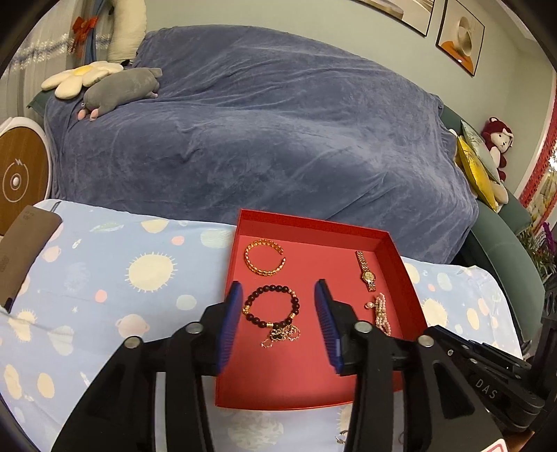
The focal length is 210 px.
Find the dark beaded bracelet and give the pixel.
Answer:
(272, 305)

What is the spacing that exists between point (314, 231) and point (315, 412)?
0.244 meters

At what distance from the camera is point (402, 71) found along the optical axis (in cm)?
99.2

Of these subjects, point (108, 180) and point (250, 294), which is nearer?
point (250, 294)

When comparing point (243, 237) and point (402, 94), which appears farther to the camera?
point (402, 94)

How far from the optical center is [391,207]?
75.7cm

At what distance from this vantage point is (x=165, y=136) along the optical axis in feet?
1.982

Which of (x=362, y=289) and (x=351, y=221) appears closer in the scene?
(x=362, y=289)

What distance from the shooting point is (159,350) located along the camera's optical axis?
6.6cm

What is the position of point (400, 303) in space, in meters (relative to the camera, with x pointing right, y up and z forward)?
(0.174, -0.101, 0.266)

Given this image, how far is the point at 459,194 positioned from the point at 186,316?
1.249 metres

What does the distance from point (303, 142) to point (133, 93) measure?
83.9 cm

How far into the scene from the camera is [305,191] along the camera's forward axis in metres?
0.717

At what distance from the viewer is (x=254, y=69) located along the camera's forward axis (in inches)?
31.91

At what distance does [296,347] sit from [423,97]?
164.0cm

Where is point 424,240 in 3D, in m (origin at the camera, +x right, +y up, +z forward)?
(0.660, -0.031, 0.823)

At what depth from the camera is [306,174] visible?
0.693 metres

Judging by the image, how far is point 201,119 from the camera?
67.9cm

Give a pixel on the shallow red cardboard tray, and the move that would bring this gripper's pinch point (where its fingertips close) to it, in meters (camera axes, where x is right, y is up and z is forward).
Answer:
(306,223), offset (0.039, 0.050, 0.180)
